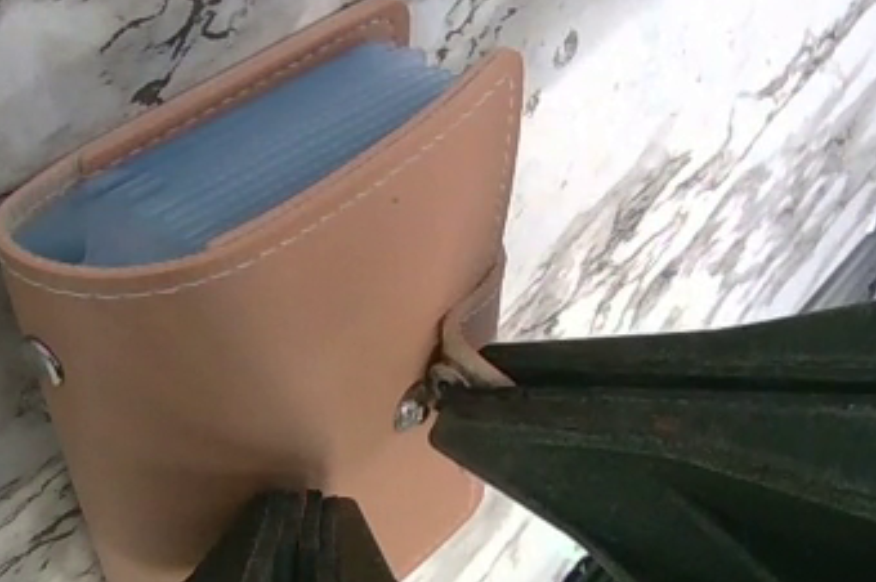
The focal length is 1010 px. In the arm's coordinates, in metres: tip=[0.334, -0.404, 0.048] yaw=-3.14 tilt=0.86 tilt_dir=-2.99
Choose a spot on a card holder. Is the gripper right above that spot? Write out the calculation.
Card holder: pixel (222, 374)
Going straight down, the gripper lands at: (173, 426)
Offset right in the image ≈ -0.010 m (measured parallel to the ground, though from here the point appears right of the landing spot)
Offset up in the image ≈ 0.034 m
Image right, in the arm's axes = (cos(yaw), sin(yaw)) = (cos(-3.14), sin(-3.14)) = (-1.000, -0.002)
Image up, in the arm's axes = (-sin(yaw), cos(yaw)) = (0.002, -1.000)
Move = offset right · image right + offset up · image up = -0.010 · (-1.000, -0.002) + 0.034 · (0.002, -1.000) = (0.010, -0.034) m
Target = tip + move = (0.334, -0.404) + (0.010, -0.034) = (0.344, -0.438) m
Length of the move = √(0.010² + (-0.034)²) = 0.035 m
Lined up (within 0.02 m)? 0.035 ≥ 0.02, so no
